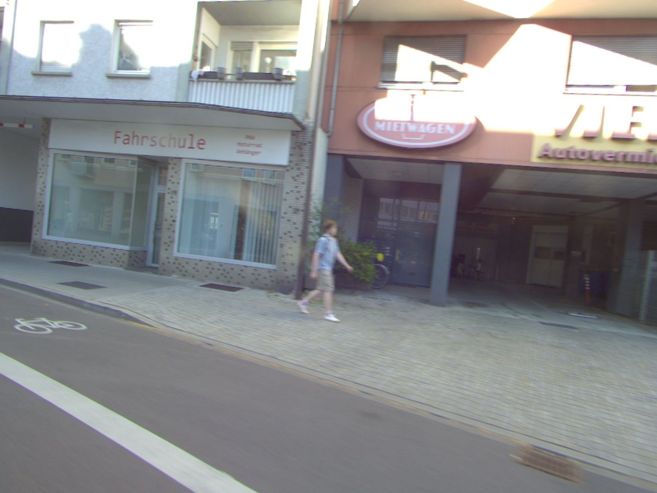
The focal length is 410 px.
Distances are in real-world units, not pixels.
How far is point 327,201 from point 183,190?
3.70m

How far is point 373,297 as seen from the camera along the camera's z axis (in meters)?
10.3

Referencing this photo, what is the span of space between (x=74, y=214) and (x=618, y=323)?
51.2 feet

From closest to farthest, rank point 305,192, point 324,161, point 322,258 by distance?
point 322,258 → point 305,192 → point 324,161

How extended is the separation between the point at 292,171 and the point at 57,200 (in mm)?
7279

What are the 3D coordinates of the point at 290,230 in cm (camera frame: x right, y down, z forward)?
(-90, -37, 971)

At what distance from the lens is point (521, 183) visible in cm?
1199

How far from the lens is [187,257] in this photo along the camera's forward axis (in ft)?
34.2

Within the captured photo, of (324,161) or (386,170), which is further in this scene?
(386,170)

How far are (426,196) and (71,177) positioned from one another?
1118 centimetres

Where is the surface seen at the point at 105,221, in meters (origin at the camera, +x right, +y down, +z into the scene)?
(-7.34, -0.80, 13.61)

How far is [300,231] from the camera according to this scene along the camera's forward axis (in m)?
9.67

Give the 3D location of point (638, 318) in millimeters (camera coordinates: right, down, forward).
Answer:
(9472, 2104, 12019)

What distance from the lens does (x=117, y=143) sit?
1100 cm

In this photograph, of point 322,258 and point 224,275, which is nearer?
point 322,258

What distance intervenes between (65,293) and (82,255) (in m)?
4.46

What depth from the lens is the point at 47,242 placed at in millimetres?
11573

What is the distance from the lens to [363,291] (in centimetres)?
1102

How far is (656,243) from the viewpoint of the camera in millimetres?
17183

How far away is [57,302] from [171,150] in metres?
4.80

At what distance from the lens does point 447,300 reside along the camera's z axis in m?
10.9

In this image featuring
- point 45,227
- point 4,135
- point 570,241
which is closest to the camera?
point 45,227

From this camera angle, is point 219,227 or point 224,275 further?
point 219,227
